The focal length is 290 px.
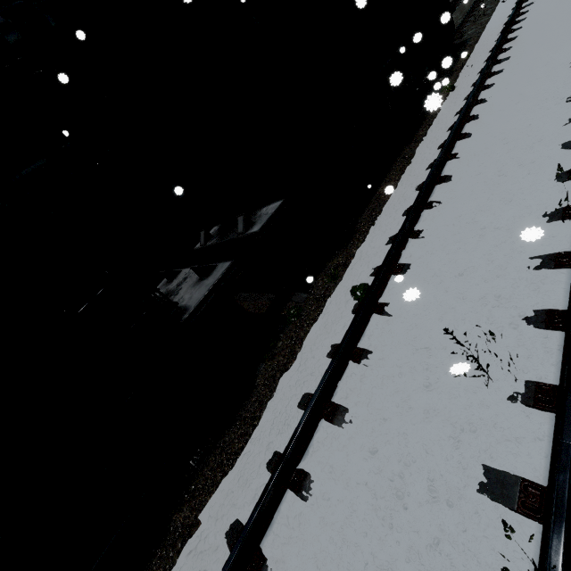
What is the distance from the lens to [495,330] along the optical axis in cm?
282

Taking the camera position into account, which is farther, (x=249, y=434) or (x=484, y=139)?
(x=484, y=139)

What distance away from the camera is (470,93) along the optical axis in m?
6.74

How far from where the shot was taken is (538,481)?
1962 mm

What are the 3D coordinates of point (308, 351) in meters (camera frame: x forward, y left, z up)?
(4.38, -0.35, -1.01)

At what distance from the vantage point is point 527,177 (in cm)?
404

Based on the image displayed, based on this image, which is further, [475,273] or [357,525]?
[475,273]

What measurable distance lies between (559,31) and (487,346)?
8.96m

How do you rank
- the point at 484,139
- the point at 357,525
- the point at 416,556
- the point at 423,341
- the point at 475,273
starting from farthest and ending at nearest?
the point at 484,139
the point at 475,273
the point at 423,341
the point at 357,525
the point at 416,556

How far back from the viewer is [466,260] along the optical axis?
12.1 feet

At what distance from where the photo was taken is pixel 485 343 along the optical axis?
102 inches

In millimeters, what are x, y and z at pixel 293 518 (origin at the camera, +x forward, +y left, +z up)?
(2734, -81, -2234)

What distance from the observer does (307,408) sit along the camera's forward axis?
10.8ft

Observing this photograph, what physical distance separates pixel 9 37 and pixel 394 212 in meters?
8.01

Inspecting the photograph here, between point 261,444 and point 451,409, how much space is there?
2.28 metres

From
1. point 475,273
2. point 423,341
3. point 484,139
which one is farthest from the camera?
point 484,139

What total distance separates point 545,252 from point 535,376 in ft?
4.97

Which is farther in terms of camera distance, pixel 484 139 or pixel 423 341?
pixel 484 139

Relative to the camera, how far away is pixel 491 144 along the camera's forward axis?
16.9ft

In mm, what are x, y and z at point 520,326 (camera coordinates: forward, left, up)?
(2717, -2237, -386)

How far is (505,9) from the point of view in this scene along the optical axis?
431 inches

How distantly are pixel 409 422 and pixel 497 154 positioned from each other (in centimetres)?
475

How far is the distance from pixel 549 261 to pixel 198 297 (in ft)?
13.9
